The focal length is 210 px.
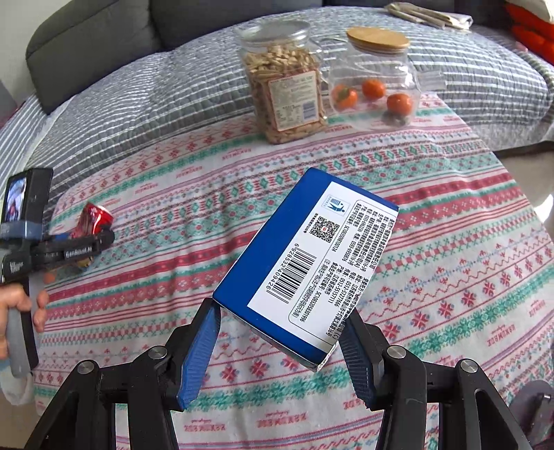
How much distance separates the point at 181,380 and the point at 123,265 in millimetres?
250

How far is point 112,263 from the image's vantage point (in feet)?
0.858

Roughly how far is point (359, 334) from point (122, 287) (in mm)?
270

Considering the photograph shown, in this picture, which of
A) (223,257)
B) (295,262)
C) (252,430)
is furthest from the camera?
(223,257)

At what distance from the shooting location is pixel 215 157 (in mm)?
315

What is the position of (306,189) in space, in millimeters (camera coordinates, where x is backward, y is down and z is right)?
(-133, -22, 17)

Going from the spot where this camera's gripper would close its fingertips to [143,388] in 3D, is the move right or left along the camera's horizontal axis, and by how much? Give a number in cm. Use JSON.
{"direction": "left", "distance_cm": 4.1}

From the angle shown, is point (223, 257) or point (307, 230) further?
point (223, 257)

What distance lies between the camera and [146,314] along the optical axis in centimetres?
22.3

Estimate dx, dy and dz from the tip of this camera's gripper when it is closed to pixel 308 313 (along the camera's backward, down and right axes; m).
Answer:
(0.027, 0.000, 0.013)

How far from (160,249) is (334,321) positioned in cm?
22.8

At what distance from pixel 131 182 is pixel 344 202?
0.332 metres

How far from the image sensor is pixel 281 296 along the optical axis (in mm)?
106

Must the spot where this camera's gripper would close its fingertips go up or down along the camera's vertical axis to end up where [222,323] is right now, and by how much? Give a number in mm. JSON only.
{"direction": "down", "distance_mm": 50}

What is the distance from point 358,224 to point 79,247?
30.2 centimetres

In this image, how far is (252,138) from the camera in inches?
12.60

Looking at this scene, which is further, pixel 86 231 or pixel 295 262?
pixel 86 231

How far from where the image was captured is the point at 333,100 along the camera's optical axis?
30.6 centimetres

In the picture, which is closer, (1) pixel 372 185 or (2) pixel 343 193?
(2) pixel 343 193

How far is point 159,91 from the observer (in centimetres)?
38.8

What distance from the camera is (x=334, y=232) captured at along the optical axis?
0.120 meters

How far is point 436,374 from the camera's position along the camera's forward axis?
2.37 inches

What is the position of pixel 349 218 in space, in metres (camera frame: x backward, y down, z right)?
(-0.123, -0.006, 0.038)

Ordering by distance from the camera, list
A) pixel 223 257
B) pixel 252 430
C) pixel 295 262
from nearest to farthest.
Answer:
pixel 295 262, pixel 252 430, pixel 223 257

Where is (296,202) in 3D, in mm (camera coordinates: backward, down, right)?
(-130, -15, 11)

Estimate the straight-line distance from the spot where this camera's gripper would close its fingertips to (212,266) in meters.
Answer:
0.130

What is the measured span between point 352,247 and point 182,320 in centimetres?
18.4
